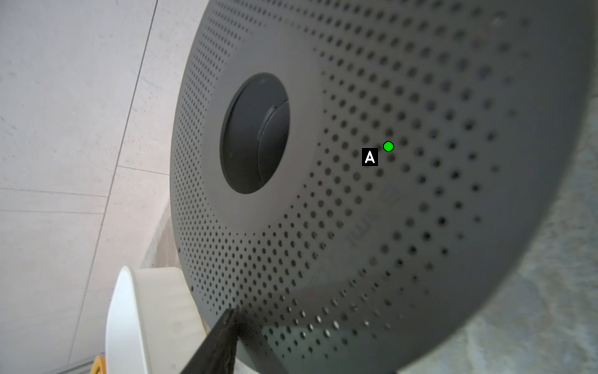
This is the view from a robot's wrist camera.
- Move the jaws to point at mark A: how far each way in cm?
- Lining up the fingers on mark A means moving them 2.9 cm right and 7.4 cm up.
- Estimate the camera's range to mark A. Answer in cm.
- Judging by eye, mark A is 5.9 cm from the camera.
